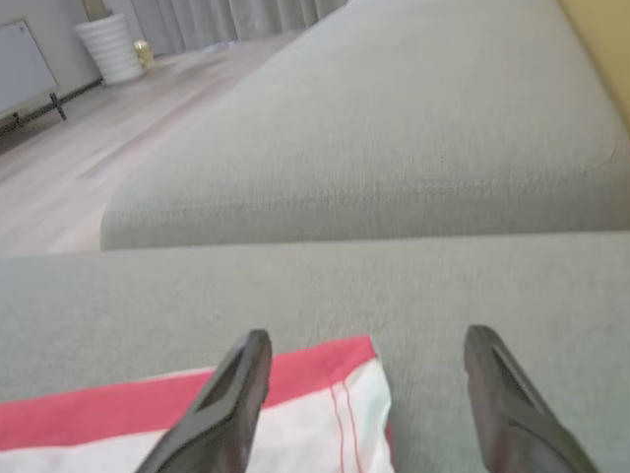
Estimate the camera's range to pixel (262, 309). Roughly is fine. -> It's 243 mm away.
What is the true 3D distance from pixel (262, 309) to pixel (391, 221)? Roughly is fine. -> Roughly 209 mm.
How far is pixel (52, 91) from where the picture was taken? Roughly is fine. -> I'd say 2736 mm.
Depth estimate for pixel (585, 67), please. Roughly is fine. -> Its depth is about 570 mm.
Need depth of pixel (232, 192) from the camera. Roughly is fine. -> About 491 mm.
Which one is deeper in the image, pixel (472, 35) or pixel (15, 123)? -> Pixel (15, 123) is further away.
